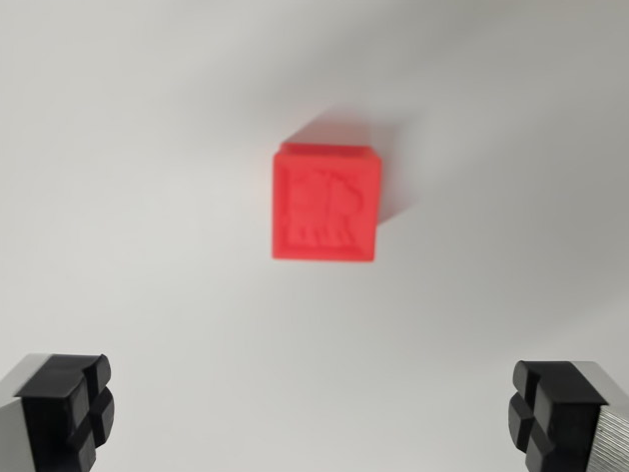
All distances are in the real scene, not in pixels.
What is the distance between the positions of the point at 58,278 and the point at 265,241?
13.4 cm

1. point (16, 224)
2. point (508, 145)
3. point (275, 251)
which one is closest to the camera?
point (275, 251)

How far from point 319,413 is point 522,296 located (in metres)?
0.157

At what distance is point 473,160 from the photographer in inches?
11.65

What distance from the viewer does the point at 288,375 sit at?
0.342 meters

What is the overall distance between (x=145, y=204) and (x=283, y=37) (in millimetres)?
127

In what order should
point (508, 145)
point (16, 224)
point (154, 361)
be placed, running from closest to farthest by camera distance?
point (508, 145)
point (16, 224)
point (154, 361)

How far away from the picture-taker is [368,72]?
283mm

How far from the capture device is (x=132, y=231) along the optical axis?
314 mm

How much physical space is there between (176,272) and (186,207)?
1.74 inches

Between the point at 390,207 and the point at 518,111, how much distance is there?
0.089 metres

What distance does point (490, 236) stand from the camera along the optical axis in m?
0.310

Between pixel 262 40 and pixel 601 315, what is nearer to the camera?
pixel 262 40

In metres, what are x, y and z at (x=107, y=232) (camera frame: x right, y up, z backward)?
(-0.127, 0.002, -0.314)

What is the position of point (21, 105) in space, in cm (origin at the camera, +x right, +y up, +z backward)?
(-16.7, 7.5, -29.3)

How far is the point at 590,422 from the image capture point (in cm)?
8.9

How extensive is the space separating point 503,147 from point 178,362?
0.813 feet

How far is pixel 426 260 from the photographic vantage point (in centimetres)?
31.5

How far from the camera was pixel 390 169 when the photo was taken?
299mm

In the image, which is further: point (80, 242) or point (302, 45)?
point (80, 242)

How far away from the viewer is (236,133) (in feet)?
0.966

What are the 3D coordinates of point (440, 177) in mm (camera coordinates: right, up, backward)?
(75, 35, -299)

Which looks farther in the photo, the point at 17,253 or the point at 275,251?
the point at 17,253
